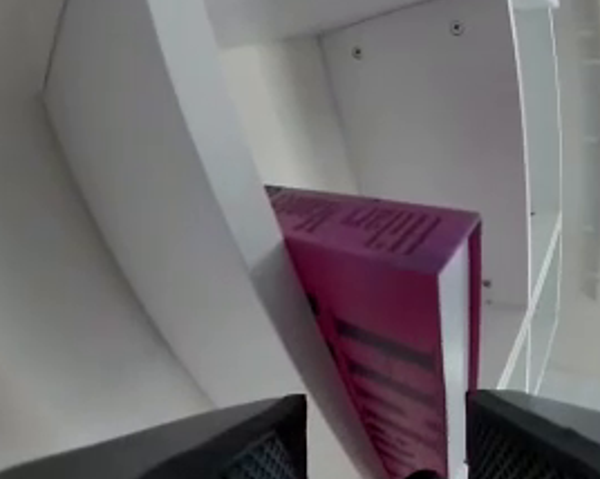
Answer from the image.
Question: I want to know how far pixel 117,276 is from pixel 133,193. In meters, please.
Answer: 0.174 m.

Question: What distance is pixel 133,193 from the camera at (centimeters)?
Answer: 15.3 cm.

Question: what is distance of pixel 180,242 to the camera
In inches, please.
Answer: 5.3 in.

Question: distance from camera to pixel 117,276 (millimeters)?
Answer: 295 mm.

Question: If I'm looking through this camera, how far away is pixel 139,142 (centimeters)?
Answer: 11.5 cm.

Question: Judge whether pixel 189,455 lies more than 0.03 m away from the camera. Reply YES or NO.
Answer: YES.

